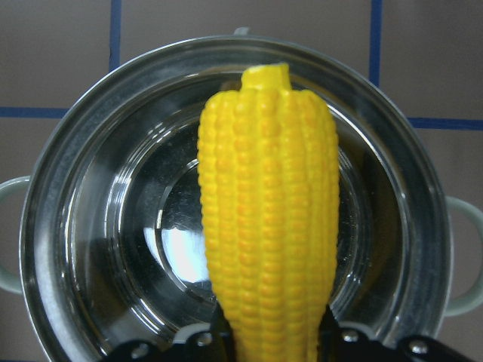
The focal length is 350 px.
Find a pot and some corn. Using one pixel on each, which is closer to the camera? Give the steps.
Pot: pixel (113, 263), depth: about 25.8 cm
Corn: pixel (269, 166), depth: about 12.0 cm
Compare the depths: 12.0 < 25.8
Closer: corn
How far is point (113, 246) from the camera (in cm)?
26.1
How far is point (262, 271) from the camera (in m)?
0.124
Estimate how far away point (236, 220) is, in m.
0.124
